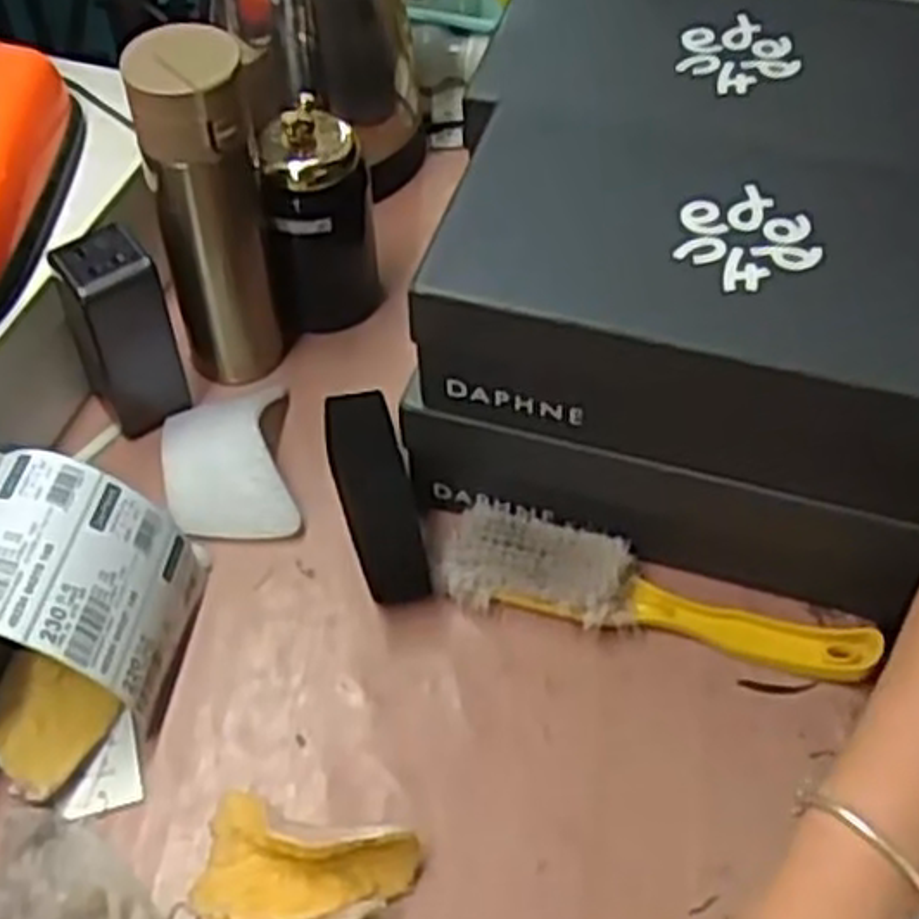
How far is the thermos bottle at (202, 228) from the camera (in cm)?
71.8
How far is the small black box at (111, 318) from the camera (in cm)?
73.5
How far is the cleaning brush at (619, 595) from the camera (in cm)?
66.3
